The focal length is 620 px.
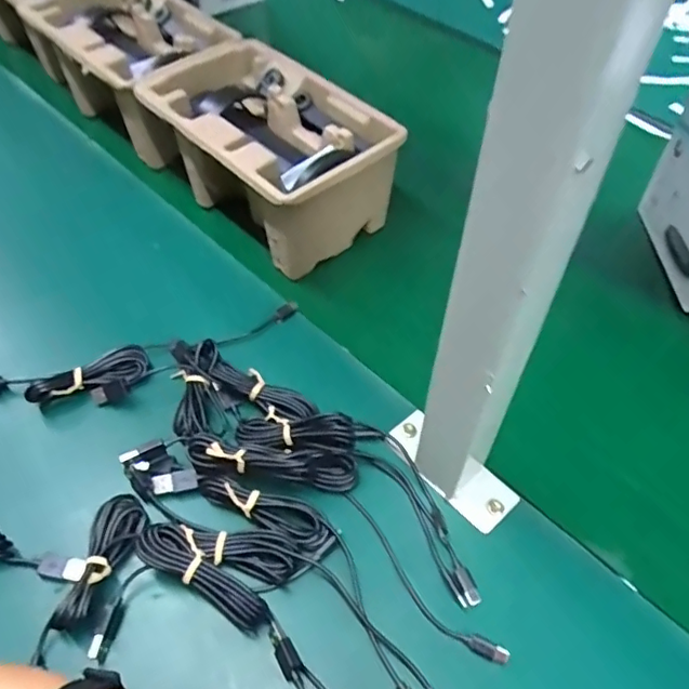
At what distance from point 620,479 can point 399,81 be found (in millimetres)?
751

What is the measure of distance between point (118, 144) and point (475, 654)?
682mm

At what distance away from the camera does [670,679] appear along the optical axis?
0.381 metres

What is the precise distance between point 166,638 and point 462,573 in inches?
7.63

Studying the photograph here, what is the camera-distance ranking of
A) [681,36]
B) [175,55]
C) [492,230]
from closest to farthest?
[492,230]
[175,55]
[681,36]

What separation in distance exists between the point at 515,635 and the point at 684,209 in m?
0.402

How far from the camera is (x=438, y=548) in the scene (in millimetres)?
412

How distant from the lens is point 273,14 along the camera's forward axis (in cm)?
95.3

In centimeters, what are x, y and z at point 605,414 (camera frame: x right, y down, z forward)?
(30.0, 8.1, 71.3)

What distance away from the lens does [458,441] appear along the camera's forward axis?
0.378 meters

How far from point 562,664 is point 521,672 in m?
0.027

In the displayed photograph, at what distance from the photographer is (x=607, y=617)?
0.397 meters

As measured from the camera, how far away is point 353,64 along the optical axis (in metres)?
1.040

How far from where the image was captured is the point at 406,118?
1.145 m

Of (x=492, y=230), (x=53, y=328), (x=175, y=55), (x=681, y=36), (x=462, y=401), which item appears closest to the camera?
(x=492, y=230)

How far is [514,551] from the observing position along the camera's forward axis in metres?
0.415

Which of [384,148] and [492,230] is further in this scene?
[384,148]

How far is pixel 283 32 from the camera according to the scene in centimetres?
96.2

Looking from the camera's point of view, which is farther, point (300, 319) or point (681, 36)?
point (681, 36)

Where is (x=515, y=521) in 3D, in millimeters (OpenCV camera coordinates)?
(117, 122, 426)

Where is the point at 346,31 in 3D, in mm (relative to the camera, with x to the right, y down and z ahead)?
(3, -491, 977)

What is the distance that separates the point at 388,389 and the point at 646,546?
1.132ft

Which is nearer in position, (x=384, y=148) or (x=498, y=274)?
(x=498, y=274)
